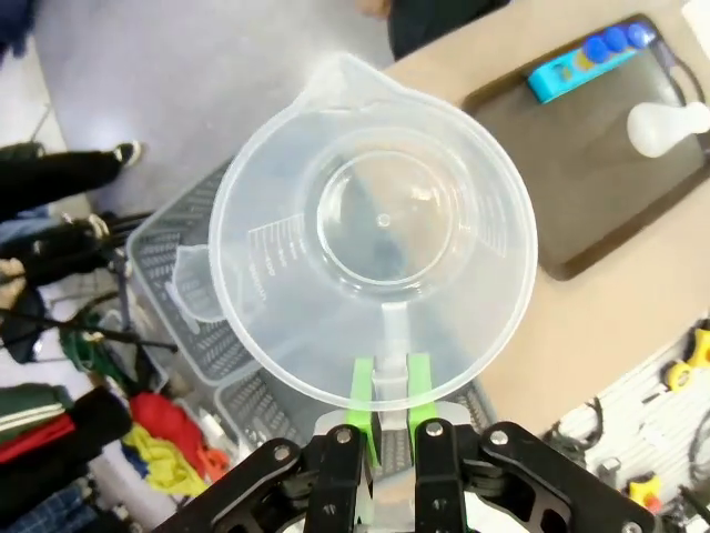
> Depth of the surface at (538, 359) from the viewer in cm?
roughly 56 cm
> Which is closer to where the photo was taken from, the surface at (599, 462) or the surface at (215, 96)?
the surface at (599, 462)
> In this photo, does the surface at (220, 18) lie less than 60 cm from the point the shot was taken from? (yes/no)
no
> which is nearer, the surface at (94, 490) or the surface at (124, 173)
the surface at (124, 173)
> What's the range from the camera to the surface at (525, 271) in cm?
roughly 10 cm
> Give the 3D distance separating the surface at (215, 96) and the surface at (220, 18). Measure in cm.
roughly 36 cm
